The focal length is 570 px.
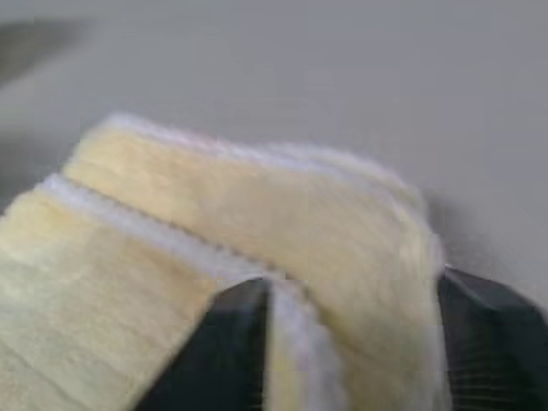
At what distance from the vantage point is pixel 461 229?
0.161 meters

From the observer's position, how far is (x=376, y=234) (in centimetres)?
14.2

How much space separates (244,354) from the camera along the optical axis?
0.230 ft

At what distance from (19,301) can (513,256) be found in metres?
0.145

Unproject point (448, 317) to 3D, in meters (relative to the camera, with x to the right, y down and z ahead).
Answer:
(0.028, 0.018, 0.089)

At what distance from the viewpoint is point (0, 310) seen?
0.173 m

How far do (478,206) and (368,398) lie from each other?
0.083 metres

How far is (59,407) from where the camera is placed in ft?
0.457

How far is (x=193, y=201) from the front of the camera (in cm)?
17.4

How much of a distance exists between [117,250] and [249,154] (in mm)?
51

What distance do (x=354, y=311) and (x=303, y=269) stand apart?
0.022 metres

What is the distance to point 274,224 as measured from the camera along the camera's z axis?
0.509 feet

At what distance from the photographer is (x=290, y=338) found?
11.6cm

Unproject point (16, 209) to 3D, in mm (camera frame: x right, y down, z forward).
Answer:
(-96, 2, 215)

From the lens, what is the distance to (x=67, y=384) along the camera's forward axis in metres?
0.143

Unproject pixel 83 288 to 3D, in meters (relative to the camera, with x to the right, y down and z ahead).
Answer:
(-0.055, 0.024, 0.165)

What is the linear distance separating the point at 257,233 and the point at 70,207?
0.081 meters

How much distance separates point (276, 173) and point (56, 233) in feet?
0.259
